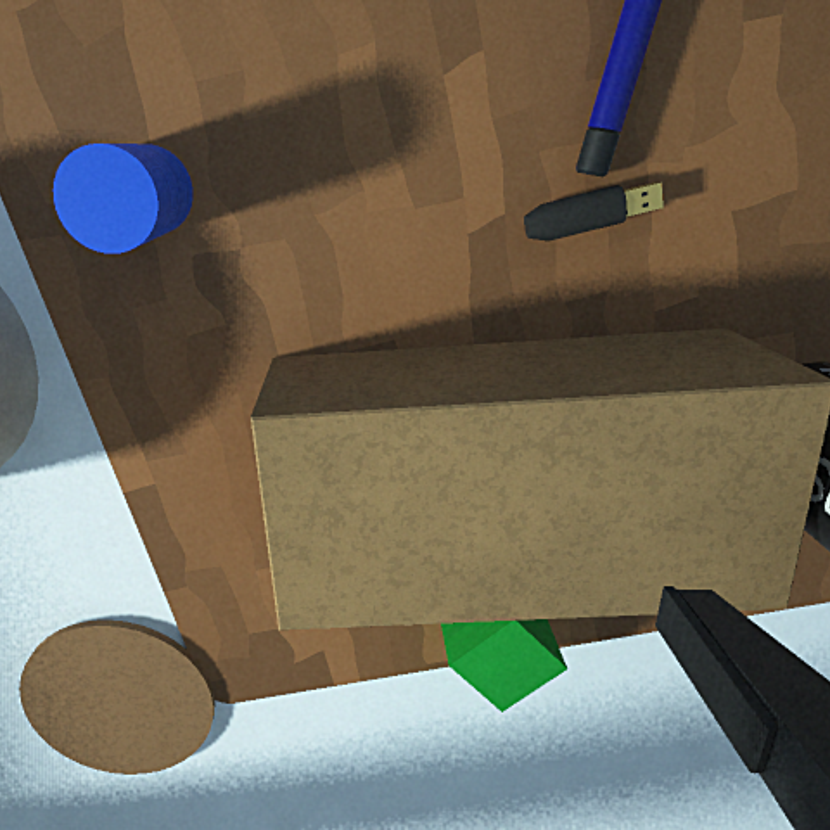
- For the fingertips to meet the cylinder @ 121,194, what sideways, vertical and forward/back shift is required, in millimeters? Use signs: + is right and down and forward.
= (-56, -46, 119)
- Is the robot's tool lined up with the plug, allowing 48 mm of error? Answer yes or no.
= no
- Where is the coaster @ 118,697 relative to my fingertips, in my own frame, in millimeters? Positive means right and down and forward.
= (-97, 178, 161)
